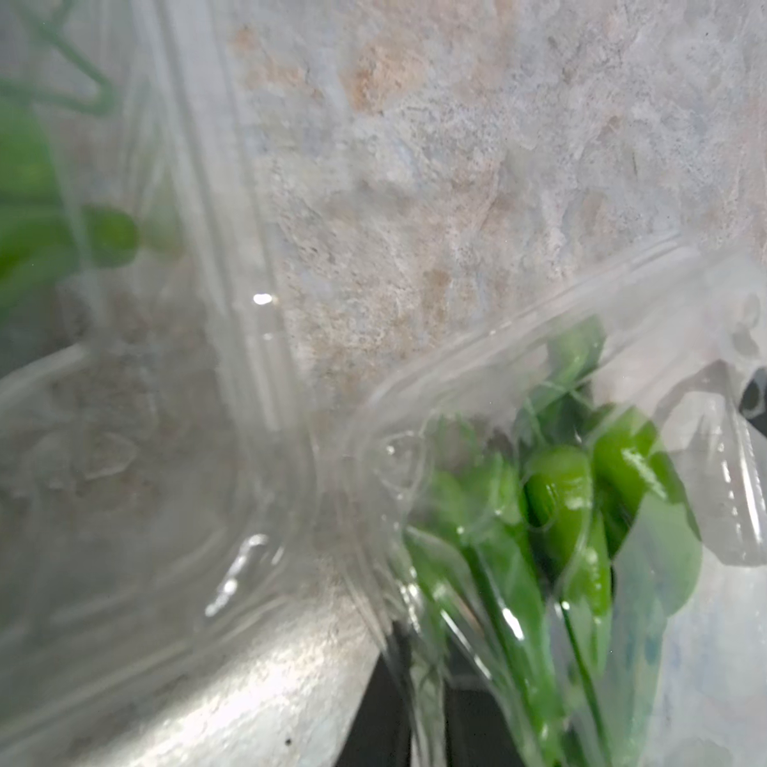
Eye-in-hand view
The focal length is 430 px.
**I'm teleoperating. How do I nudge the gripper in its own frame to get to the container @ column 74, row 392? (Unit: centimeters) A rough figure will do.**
Left 7 centimetres, up 5 centimetres, forward 2 centimetres.

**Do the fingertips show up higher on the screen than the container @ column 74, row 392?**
No.

